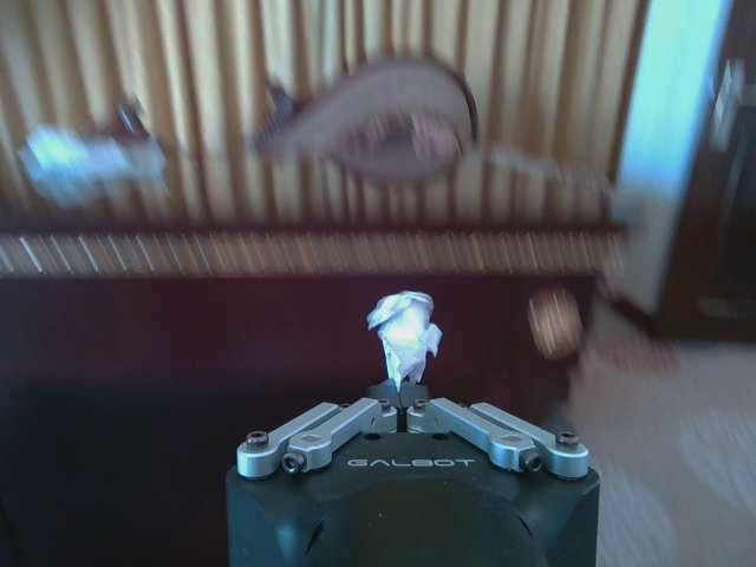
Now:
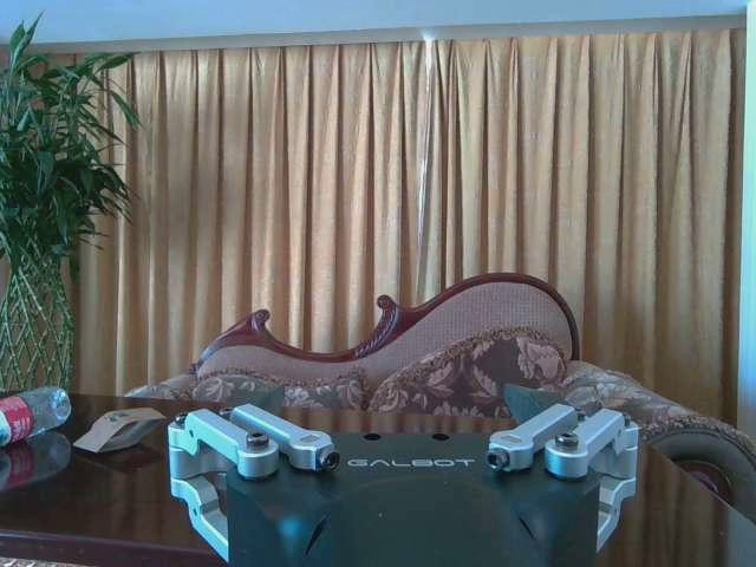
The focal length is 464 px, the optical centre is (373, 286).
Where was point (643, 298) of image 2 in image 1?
[548, 86]
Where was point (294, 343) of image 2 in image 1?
[182, 145]
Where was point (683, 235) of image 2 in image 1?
[595, 18]
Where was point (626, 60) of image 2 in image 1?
out of view
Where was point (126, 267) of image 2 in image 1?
out of view
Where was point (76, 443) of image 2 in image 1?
out of view
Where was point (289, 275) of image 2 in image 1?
[166, 64]
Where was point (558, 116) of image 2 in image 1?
out of view
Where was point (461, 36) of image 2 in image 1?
out of view
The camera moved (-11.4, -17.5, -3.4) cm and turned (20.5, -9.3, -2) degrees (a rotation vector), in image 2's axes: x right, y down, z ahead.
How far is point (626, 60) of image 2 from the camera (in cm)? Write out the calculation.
Same point in image 1: out of view, so can't triangulate
Depth by eye ≈ 245.1 cm
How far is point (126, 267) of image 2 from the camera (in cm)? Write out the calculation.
Same point in image 1: out of view, so can't triangulate
Depth by eye ≈ 271.9 cm
